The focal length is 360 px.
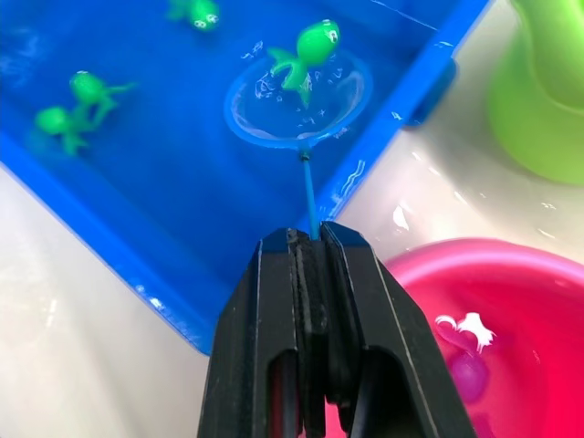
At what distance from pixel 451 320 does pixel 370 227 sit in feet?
0.205

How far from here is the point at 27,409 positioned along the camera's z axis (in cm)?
21.4

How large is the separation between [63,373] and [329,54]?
243 millimetres

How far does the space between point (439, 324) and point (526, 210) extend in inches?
3.27

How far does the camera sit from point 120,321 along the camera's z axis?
21.7cm

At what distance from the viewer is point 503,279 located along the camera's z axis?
13.2 cm

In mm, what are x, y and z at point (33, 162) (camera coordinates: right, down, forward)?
(-103, -21, 140)

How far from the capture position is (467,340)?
16.7 centimetres

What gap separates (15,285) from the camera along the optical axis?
0.238m

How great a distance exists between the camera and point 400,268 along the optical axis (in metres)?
0.119

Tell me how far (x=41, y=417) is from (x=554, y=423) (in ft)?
0.891

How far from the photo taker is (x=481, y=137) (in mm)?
203

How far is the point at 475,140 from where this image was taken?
0.668 ft

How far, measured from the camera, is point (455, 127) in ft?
0.673

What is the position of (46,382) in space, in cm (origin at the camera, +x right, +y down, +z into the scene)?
(-15.2, 10.2, 21.7)

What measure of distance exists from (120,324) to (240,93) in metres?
0.155

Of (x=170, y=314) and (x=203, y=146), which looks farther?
(x=203, y=146)

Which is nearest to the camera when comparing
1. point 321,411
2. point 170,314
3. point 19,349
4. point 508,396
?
point 321,411

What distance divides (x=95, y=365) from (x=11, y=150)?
13.7cm

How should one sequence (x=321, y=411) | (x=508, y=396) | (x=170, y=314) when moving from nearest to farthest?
(x=321, y=411)
(x=170, y=314)
(x=508, y=396)

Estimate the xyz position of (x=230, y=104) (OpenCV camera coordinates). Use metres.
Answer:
(-0.034, -0.061, 0.192)

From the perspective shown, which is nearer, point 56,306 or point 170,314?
point 170,314

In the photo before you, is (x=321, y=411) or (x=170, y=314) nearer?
(x=321, y=411)
